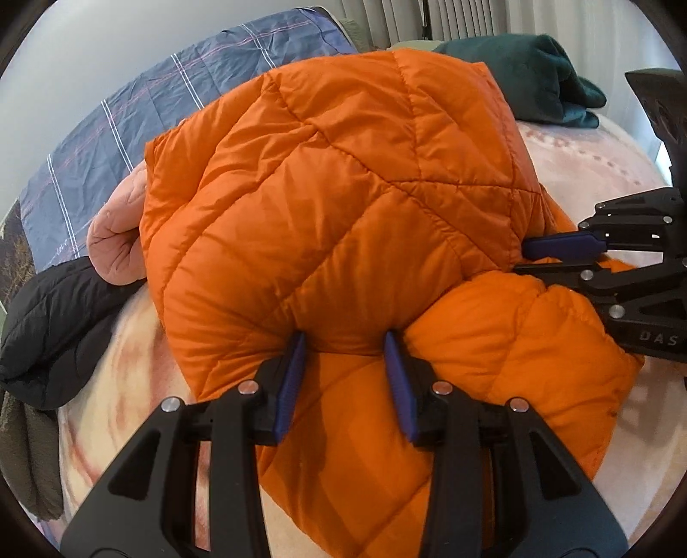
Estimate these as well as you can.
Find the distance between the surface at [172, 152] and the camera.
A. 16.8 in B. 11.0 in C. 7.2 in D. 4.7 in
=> D. 4.7 in
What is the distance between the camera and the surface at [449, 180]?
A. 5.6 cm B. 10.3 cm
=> B. 10.3 cm
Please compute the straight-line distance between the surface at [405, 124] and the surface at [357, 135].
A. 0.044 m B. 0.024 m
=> B. 0.024 m
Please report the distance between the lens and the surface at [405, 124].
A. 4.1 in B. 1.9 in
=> A. 4.1 in
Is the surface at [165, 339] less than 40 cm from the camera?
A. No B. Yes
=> B. Yes
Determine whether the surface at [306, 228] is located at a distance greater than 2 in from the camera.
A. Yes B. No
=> A. Yes
